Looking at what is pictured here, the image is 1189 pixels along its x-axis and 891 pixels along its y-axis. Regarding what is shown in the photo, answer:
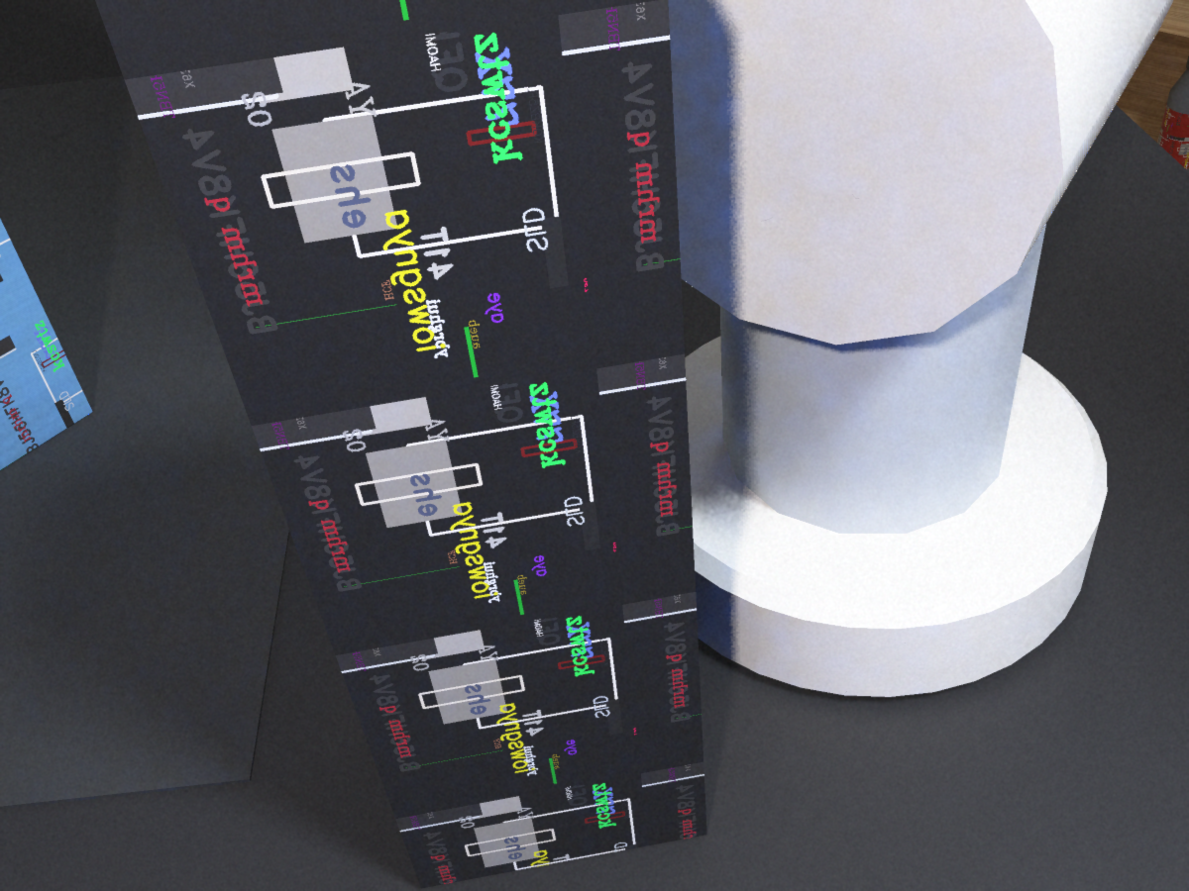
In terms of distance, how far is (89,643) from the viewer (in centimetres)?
34.9

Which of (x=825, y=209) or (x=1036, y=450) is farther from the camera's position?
(x=1036, y=450)

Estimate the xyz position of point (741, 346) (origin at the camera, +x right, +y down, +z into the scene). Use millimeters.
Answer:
(35, -24, 295)

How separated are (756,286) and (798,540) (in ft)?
0.271

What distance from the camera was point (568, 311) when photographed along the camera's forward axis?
7.23 inches

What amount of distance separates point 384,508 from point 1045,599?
17.9 centimetres

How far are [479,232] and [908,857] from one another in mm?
188

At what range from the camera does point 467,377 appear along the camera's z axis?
0.620 ft

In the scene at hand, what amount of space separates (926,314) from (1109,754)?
13.3 centimetres

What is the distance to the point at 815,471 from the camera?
0.300 m

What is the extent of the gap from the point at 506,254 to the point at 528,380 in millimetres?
23

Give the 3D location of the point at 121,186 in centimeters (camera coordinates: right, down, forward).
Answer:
(-20.9, -11.4, 54.4)

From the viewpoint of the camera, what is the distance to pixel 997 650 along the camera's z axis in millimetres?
306

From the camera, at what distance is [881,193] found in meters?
0.223

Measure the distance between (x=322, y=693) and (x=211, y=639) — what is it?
1.58 inches

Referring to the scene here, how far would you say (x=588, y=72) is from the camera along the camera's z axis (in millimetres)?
159

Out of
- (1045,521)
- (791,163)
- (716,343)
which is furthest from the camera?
(716,343)

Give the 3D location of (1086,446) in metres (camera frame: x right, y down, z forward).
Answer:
(0.130, 0.000, 0.325)

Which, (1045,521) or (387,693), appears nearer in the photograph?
(387,693)

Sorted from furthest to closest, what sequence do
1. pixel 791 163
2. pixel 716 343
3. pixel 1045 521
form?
pixel 716 343 → pixel 1045 521 → pixel 791 163

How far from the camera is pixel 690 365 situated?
36.4cm

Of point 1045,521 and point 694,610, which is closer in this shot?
point 694,610

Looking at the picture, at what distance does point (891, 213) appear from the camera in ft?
0.736
